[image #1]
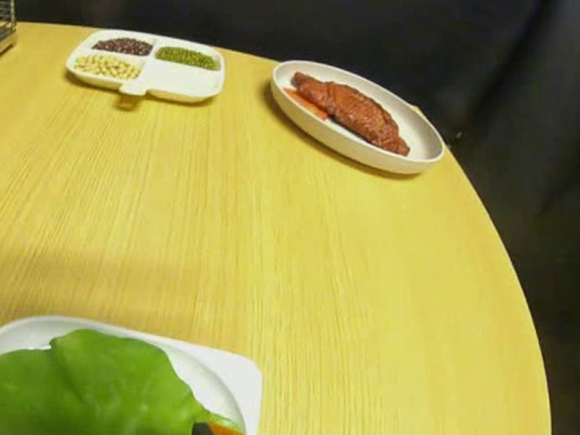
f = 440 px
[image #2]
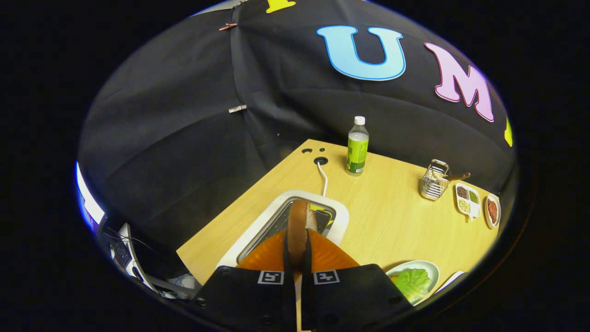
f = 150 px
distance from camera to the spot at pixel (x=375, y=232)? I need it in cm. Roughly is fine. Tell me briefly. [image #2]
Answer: Approximately 30 centimetres.
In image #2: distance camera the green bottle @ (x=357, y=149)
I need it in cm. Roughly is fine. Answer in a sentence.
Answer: The depth is 42 centimetres.
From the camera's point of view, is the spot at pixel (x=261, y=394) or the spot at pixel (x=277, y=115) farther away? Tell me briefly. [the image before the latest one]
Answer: The spot at pixel (x=277, y=115), by depth.
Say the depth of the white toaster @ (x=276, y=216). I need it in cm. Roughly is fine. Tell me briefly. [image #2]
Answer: 21 centimetres or so.
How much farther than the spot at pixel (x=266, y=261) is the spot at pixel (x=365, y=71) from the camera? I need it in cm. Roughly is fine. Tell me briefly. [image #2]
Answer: Something like 31 centimetres.
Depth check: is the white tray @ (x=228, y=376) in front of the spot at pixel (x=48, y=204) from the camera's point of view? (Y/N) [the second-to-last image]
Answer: Y.
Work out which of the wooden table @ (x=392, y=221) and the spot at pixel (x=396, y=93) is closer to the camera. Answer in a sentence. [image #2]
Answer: The wooden table @ (x=392, y=221) is closer.
